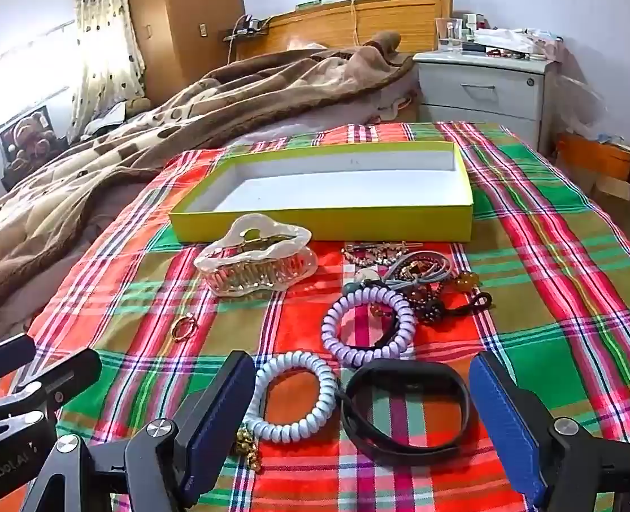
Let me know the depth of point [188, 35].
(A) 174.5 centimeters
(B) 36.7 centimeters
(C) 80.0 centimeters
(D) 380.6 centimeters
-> (A) 174.5 centimeters
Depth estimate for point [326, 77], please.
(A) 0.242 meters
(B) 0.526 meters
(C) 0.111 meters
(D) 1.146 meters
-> (D) 1.146 meters
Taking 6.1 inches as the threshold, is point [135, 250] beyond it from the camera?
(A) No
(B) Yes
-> (B) Yes
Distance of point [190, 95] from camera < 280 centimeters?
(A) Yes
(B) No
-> (A) Yes
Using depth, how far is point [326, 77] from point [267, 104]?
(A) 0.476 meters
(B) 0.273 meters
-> (A) 0.476 meters
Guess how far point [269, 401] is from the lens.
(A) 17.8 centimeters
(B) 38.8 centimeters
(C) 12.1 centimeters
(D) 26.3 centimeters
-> (A) 17.8 centimeters
